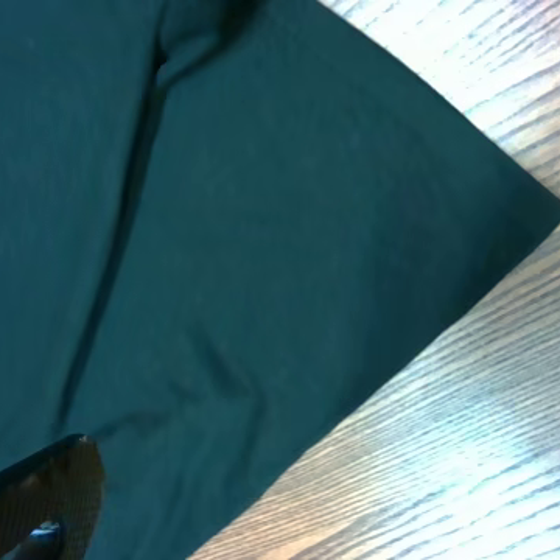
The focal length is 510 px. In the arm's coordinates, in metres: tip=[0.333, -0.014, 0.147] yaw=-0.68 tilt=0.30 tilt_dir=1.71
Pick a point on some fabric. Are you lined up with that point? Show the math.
Fabric: pixel (182, 215)
Spot straight below the gripper: (409, 281)
Error right in the picture ≈ -0.121 m
Error up in the picture ≈ 0.028 m
Picture right, in the arm's axes = (cos(yaw), sin(yaw)) = (cos(-0.68), sin(-0.68)) = (0.778, -0.629)
Picture up, in the arm's axes = (-sin(yaw), cos(yaw)) = (0.629, 0.778)
Move = error right × picture right + error up × picture up = -0.121 × (0.778, -0.629) + 0.028 × (0.629, 0.778) = (-0.077, 0.098) m
Target = tip + move = (0.333, -0.014) + (-0.077, 0.098) = (0.256, 0.084) m
Length of the move = √((-0.077)² + 0.098²) = 0.125 m
Lined up (within 0.02 m)? 0.125 ≥ 0.02, so no
